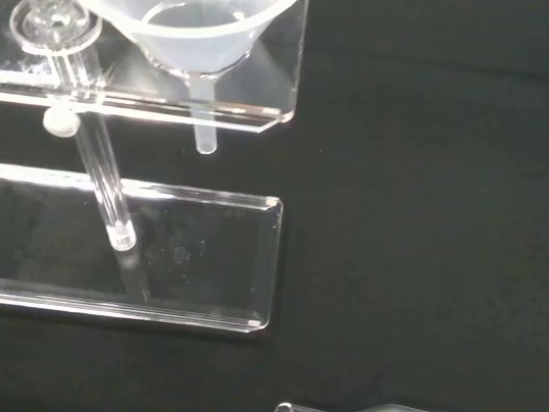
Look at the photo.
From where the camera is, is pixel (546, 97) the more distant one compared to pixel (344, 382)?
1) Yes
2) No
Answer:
1
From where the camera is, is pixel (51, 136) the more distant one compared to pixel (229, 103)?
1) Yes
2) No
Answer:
1
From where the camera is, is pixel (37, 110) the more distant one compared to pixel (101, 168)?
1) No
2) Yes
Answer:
2
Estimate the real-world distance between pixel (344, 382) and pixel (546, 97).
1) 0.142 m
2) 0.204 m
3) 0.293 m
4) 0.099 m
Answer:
3
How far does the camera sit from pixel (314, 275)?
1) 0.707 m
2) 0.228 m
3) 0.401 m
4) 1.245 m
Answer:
3
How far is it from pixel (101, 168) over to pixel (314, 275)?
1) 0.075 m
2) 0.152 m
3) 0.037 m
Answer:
2
